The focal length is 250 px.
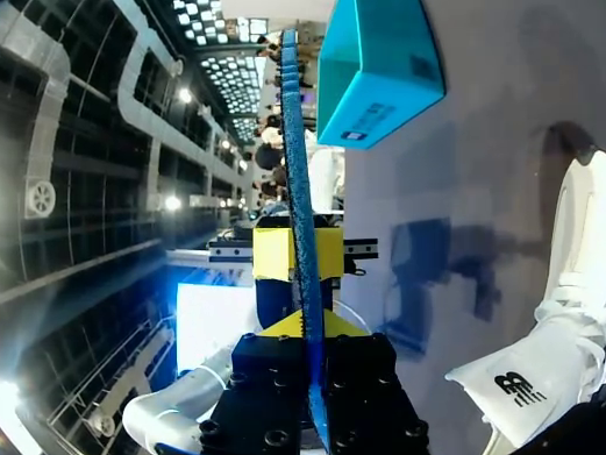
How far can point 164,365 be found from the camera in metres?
5.32

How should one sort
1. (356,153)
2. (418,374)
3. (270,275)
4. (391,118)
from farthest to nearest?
(356,153) > (391,118) > (418,374) > (270,275)

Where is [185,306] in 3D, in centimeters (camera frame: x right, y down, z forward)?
(-95.4, 64.1, 175.0)

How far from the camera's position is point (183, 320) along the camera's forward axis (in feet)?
5.60

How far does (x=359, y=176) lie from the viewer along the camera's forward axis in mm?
699

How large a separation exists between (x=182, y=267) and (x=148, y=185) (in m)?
2.54

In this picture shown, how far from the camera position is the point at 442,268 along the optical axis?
321 millimetres

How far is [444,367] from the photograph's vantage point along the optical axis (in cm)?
28.0

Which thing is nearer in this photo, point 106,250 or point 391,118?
point 391,118

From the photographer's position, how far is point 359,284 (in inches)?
27.43

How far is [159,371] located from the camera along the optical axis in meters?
5.07

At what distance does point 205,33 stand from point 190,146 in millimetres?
3541

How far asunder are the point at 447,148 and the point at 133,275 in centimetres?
629.5

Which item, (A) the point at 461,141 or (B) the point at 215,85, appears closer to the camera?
(A) the point at 461,141

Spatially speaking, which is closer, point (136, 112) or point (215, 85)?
point (136, 112)

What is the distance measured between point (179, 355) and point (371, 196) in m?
1.91

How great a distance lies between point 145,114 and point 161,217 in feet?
9.00

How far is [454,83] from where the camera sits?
26.0cm

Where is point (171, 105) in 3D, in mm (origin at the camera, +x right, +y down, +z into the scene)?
(-3758, -3395, 5569)

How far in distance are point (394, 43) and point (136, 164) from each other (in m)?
6.17

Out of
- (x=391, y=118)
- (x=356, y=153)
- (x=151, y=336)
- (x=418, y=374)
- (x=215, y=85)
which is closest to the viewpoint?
(x=418, y=374)

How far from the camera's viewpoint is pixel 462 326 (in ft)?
0.85

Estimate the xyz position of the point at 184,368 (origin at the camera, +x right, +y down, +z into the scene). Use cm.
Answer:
(-97.1, 113.9, 157.7)
